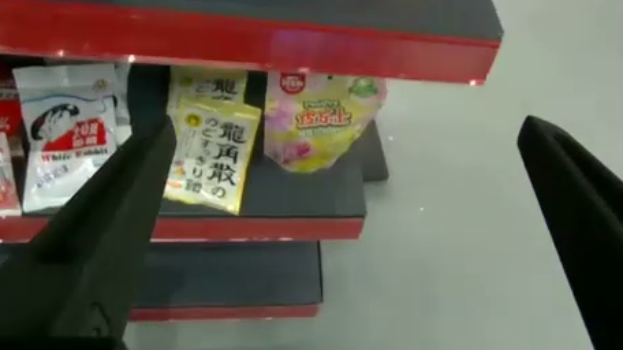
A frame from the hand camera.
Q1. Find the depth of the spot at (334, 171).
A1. about 0.794 m

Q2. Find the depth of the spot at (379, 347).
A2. about 1.246 m

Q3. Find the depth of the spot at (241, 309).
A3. about 1.081 m

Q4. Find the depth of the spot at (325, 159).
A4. about 0.765 m

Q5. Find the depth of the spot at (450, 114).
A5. about 1.648 m

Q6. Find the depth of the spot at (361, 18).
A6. about 0.353 m

